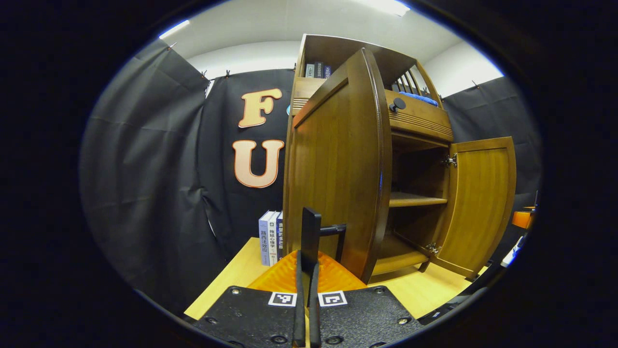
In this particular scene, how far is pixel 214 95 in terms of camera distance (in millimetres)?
839

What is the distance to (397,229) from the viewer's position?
718 mm

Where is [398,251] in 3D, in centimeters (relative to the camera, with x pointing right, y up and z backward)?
(41.3, -38.4, -53.6)

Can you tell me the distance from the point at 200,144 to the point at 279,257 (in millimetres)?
880

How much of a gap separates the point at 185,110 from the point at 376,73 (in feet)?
3.541

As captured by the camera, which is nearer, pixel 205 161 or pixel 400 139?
pixel 400 139

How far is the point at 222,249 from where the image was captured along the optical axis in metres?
0.852

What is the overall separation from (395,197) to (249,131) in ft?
2.875

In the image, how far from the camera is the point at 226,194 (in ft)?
2.936

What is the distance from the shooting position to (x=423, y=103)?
35.3 cm

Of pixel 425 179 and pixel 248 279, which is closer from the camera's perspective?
pixel 248 279

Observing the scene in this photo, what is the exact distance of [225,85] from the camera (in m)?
0.854

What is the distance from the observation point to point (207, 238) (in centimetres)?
77.3

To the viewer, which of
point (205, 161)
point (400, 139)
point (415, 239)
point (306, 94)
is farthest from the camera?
point (205, 161)

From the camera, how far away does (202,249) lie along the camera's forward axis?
0.715 meters

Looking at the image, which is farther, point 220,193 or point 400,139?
point 220,193

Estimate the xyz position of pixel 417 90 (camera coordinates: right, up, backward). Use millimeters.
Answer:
(533, 472, -488)

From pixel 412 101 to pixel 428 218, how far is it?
20.37 inches

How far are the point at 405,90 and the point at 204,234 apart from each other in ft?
5.019

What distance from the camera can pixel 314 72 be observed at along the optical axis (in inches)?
20.68

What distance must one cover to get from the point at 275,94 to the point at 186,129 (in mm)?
640

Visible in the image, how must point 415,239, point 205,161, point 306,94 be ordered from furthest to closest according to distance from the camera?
point 205,161 > point 415,239 > point 306,94

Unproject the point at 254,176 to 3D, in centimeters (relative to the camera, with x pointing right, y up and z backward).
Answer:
(-32.1, -0.2, -89.3)
